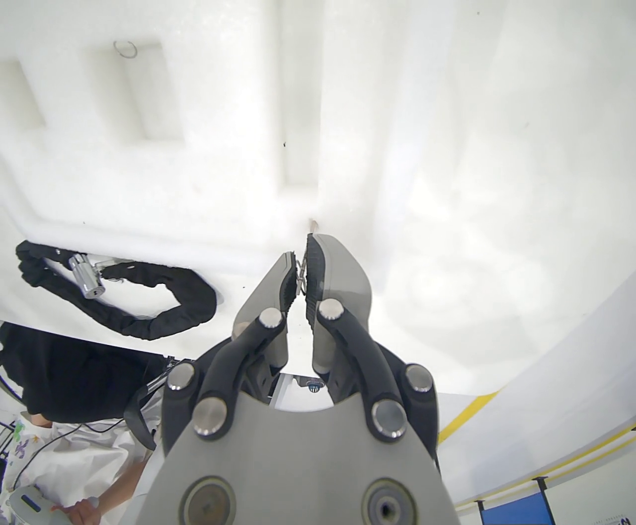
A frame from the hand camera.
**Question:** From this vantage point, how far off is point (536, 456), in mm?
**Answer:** Depth: 2051 millimeters.

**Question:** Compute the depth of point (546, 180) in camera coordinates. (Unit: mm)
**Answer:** 150 millimeters or so.

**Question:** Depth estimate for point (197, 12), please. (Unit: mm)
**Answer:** Approximately 100 millimeters.

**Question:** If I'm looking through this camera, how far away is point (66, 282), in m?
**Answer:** I'd estimate 0.284 meters.

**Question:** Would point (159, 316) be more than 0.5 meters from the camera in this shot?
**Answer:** no

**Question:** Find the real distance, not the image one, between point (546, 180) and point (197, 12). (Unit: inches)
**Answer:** Roughly 9.1 inches in a straight line.

